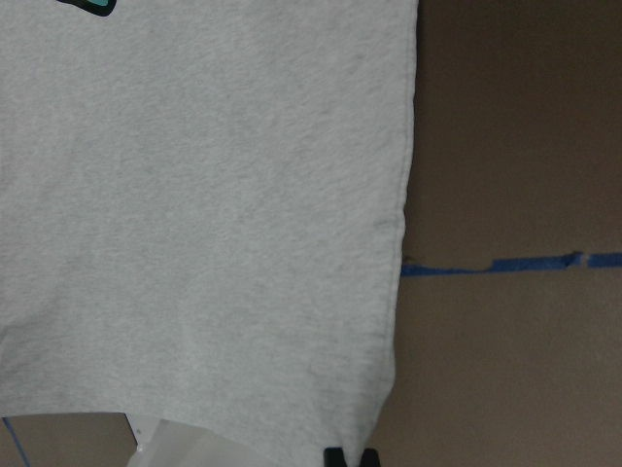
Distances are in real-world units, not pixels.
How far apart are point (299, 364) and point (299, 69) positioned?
207 millimetres

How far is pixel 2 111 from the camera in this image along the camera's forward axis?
1.427 ft

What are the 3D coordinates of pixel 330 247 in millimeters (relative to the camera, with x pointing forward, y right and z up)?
(322, 13, -11)

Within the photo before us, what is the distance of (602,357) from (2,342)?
1.852 feet

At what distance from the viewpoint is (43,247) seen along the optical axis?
0.465 metres

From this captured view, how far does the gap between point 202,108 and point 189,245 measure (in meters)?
0.114

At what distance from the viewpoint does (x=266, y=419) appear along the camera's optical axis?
312 mm

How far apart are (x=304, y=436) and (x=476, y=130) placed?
0.223 metres

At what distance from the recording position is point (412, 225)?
1.092ft

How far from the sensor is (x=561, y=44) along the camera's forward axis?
0.877 feet

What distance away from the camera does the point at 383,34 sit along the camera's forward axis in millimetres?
297

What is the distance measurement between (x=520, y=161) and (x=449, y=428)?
22.9 cm

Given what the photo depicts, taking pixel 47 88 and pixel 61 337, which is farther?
pixel 61 337

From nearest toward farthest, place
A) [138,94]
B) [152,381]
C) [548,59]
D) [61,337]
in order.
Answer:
1. [548,59]
2. [138,94]
3. [152,381]
4. [61,337]

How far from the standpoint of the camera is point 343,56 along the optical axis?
31.0cm

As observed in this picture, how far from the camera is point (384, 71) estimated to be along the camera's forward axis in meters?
0.305

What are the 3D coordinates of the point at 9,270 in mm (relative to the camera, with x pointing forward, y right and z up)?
(490, -331, -42)

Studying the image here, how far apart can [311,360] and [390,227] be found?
104 mm

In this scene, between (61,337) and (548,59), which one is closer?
(548,59)

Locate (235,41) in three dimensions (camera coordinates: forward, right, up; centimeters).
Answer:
(33.2, -5.6, 14.1)

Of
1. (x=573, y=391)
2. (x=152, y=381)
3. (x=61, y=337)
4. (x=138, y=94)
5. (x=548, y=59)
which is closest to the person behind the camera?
(x=548, y=59)

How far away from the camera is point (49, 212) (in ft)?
1.484

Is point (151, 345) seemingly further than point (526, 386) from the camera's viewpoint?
Yes
